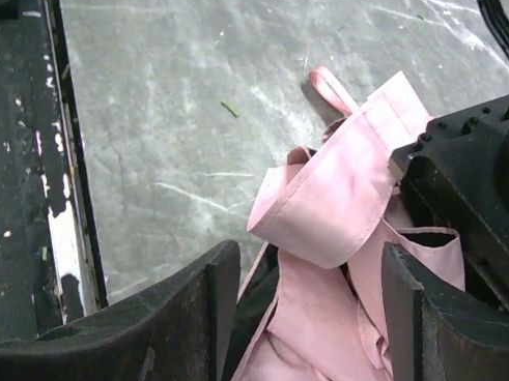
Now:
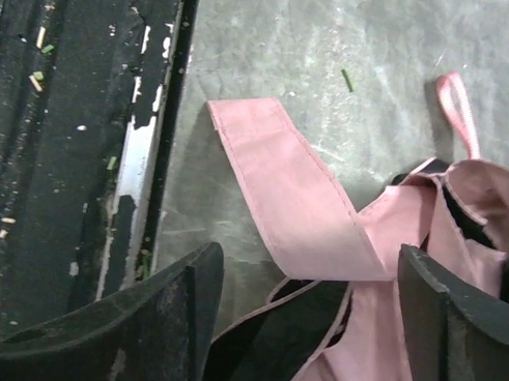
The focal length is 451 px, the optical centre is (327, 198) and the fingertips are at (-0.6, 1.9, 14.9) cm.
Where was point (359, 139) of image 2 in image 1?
[259, 152]
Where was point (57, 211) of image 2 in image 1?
[9, 311]
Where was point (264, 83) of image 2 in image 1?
[156, 139]
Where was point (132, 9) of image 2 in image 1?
[18, 124]
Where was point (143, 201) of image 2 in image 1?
[84, 274]
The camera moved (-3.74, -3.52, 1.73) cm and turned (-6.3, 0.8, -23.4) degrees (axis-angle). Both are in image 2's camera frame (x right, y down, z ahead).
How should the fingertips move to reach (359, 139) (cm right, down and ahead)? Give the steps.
Match in image 1: (259, 152)
Lens distortion: small
Corrected for the turn = (259, 152) rotated by (6.3, -0.8, 23.4) degrees = (286, 77)
Disparity in x = 286 − 359 = -73 px
Pixels from centre = 286 − 327 = -41 px
Depth = (focal length × move right − pixels from centre × move ahead) / disparity = (451 × (-3.74) − (-41) × 1.73) / (-73) = (-1686.74 − (-70.93)) / (-73) = -1615.81 / (-73) = 22.1 cm
Right of the camera = (x − centre x) × depth / focal length = (359 − 327) × 22.1 / 451 = 1.6 cm
Down from the camera = (y − centre y) × depth / focal length = (139 − 198) × 22.1 / 451 = -2.9 cm
Offset = (right, down, depth) − fingertips = (1.6, -2.9, 22.1) − (-0.6, 1.9, 14.9) = (2.2, -4.8, 7.2) cm
Would the fingertips close on that exact spot? no
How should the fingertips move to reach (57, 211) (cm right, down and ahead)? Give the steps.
Match in image 1: (9, 311)
Lens distortion: small
Corrected for the turn = (9, 311) rotated by (6.3, -0.8, 23.4) degrees = (-8, 125)
Disparity in y = 125 − 211 = -86 px
Pixels from centre = 125 − 198 = -73 px
Depth = (focal length × move down − pixels from centre × move ahead) / disparity = (451 × (-3.52) − (-73) × 1.73) / (-86) = (-1587.52 − (-126.29)) / (-86) = -1461.23 / (-86) = 17.0 cm
Right of the camera = (x − centre x) × depth / focal length = (57 − 327) × 17.0 / 451 = -10.2 cm
Down from the camera = (y − centre y) × depth / focal length = (211 − 198) × 17.0 / 451 = 0.5 cm
Offset = (right, down, depth) − fingertips = (-10.2, 0.5, 17.0) − (-0.6, 1.9, 14.9) = (-9.6, -1.4, 2.1) cm
Would the fingertips close on that exact spot? no
